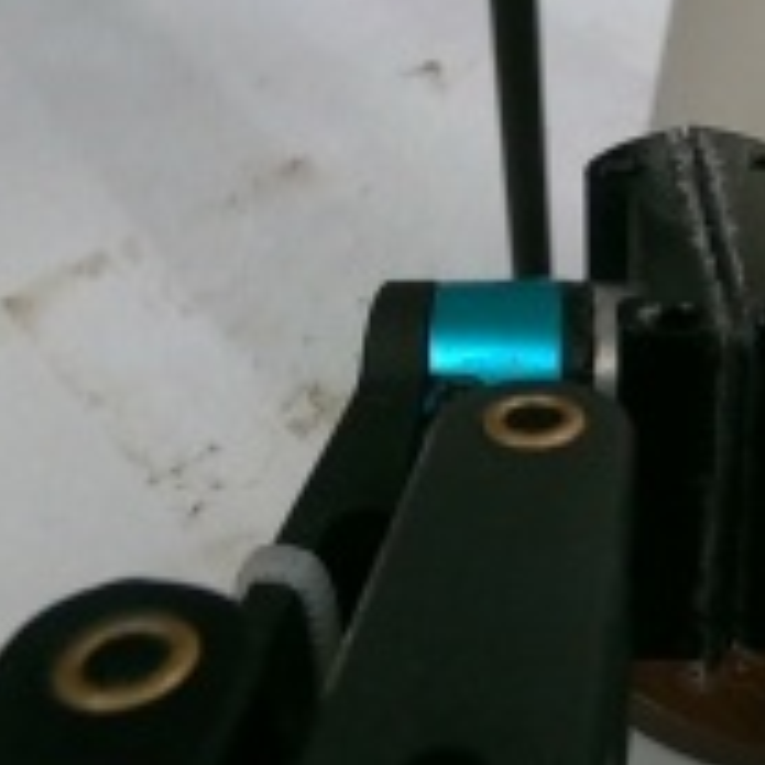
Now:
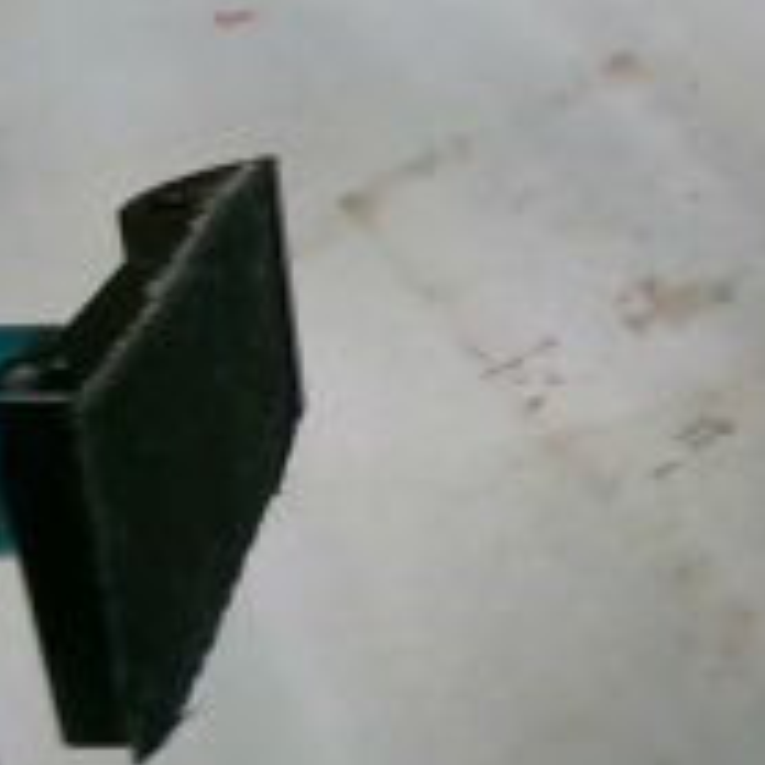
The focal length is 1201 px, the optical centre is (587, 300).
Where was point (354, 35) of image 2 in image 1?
[22, 128]
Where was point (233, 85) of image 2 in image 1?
out of view
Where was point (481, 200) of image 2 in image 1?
[149, 304]
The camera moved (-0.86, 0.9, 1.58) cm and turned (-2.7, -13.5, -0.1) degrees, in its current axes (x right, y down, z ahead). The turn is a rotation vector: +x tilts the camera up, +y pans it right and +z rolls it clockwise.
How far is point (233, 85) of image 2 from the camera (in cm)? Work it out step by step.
Match in image 1: out of view, so can't triangulate
Estimated depth ≈ 29.3 cm
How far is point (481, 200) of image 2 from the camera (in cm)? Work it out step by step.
Match in image 1: (149, 304)
Lens distortion: small
Without the rotation = (149, 304) rotated by (2.7, 13.5, 0.1) degrees = (449, 248)
Disparity in y = 248 - 200 = 48 px
Pixels from centre = 248 - 300 = -52 px
Depth = (focal length · move down - pixels from centre · move ahead) / disparity = (1201 · 0.9 - (-52) · 1.58) / 48 = (1080.9 - (-82.16)) / 48 = 1163.06 / 48 = 24.2 cm
